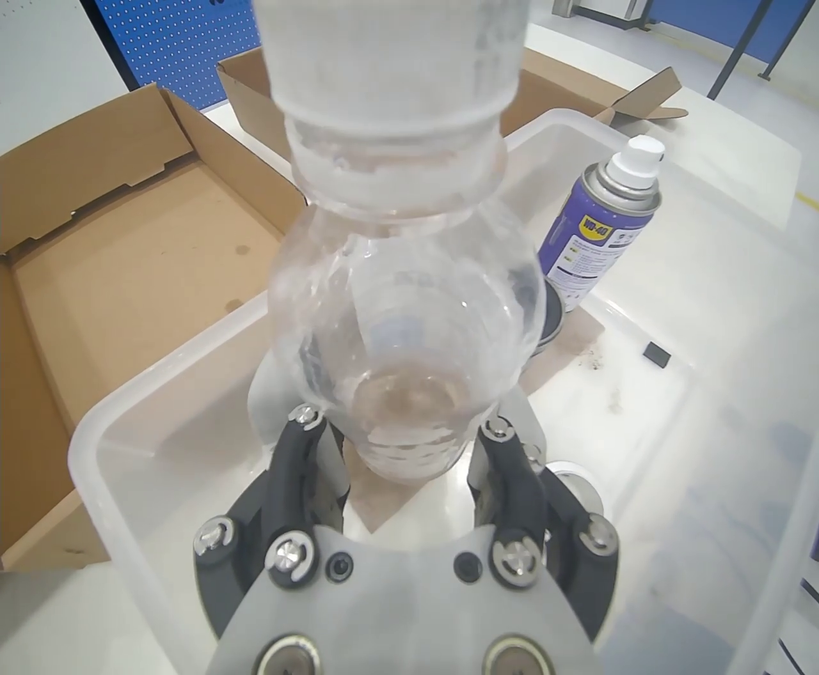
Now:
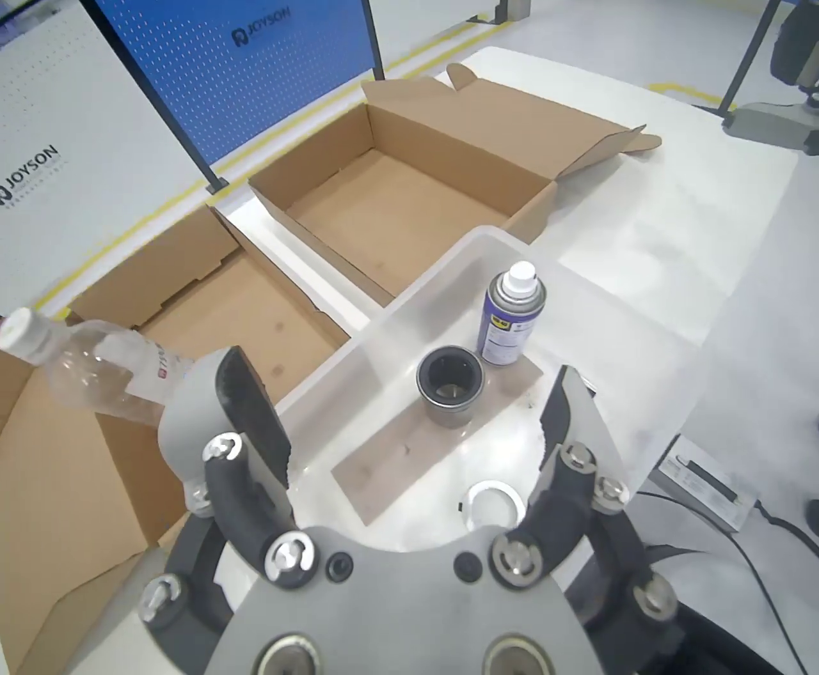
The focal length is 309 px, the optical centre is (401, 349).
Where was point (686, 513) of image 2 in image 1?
hidden
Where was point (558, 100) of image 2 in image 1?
[576, 65]
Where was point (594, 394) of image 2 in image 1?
[669, 356]
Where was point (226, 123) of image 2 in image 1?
[186, 81]
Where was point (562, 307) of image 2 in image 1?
[649, 233]
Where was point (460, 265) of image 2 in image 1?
[524, 163]
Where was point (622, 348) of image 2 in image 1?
[722, 288]
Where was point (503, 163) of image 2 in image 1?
[546, 86]
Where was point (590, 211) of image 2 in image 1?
hidden
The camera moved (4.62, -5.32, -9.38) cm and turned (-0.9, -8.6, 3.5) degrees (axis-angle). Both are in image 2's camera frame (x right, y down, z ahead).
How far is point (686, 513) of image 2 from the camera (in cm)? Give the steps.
Same point in image 1: hidden, so can't triangulate
Depth ≈ 76.6 cm
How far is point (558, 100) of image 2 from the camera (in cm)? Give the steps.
Same point in image 1: (576, 65)
Lens distortion: too large to triangulate
Depth ≈ 48.9 cm
